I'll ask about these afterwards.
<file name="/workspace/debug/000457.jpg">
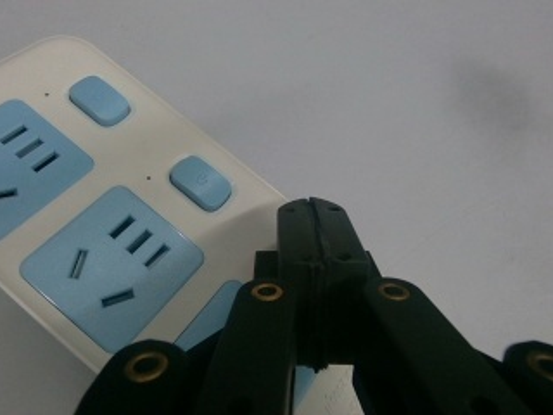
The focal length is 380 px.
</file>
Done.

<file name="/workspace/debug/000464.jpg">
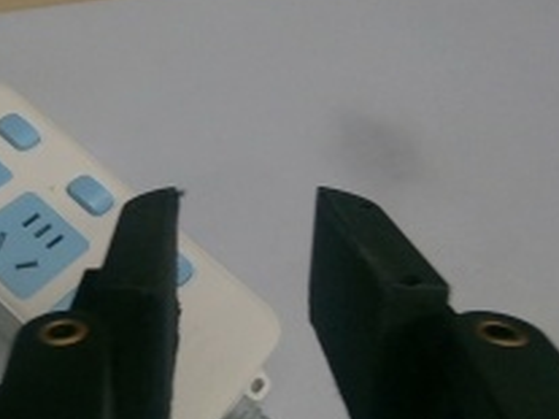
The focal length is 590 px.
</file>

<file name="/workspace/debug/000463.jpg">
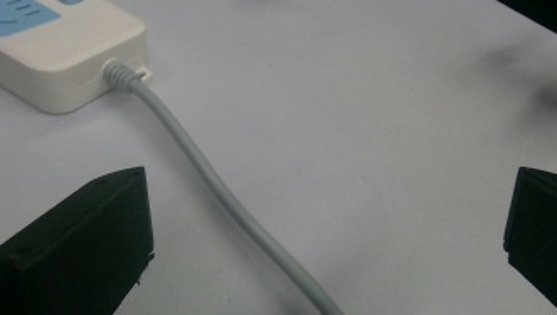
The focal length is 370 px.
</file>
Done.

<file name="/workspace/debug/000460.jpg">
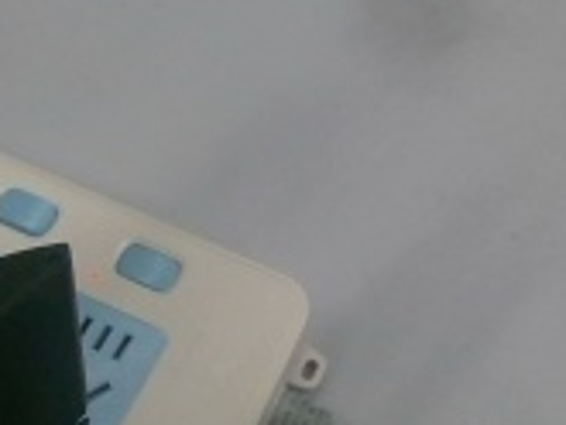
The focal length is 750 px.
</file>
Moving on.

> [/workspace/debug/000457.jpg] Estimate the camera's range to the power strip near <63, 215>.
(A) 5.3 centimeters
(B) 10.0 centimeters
(B) 10.0 centimeters
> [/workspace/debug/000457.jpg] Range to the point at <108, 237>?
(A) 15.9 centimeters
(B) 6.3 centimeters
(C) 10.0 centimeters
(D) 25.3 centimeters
(C) 10.0 centimeters
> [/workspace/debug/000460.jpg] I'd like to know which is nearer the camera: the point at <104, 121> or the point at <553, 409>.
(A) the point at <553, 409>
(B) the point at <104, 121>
(A) the point at <553, 409>
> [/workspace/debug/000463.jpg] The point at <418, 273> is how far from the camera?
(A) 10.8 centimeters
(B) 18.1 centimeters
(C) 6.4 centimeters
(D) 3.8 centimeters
(B) 18.1 centimeters
